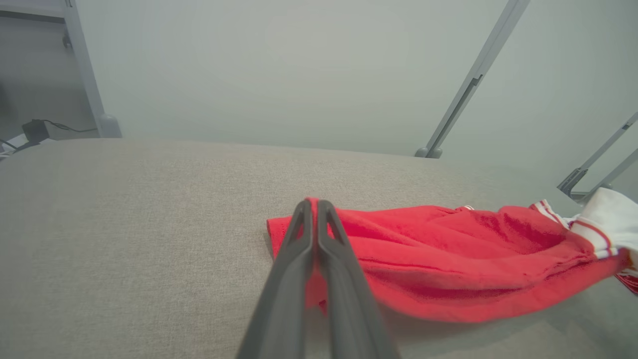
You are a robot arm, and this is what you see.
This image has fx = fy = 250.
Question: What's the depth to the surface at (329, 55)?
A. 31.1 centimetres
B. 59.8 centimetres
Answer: B

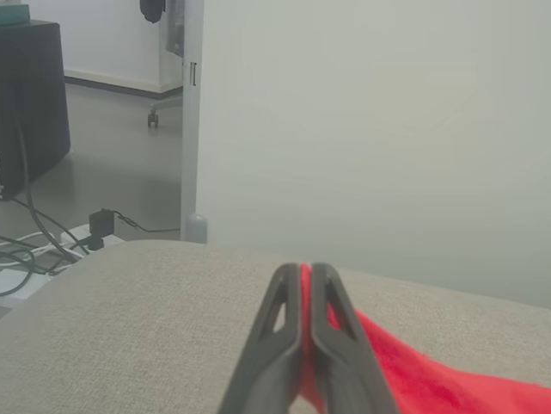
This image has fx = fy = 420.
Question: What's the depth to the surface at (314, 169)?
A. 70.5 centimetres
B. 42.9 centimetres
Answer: A

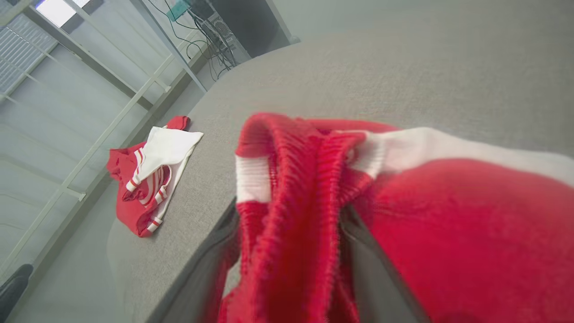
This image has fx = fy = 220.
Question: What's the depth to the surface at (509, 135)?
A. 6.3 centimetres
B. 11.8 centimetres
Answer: B

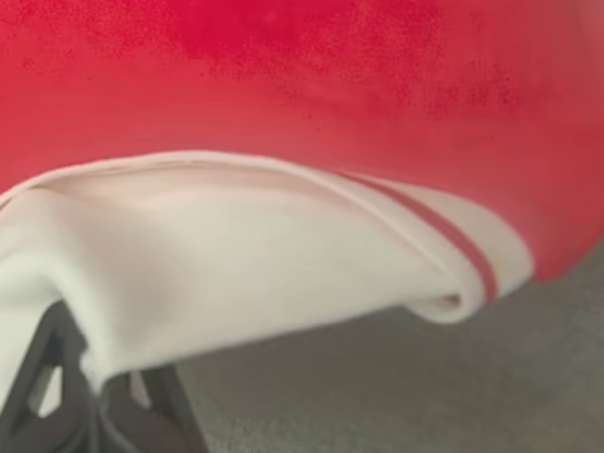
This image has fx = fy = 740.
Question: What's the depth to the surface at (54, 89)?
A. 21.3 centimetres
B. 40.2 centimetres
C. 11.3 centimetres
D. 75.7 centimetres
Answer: A

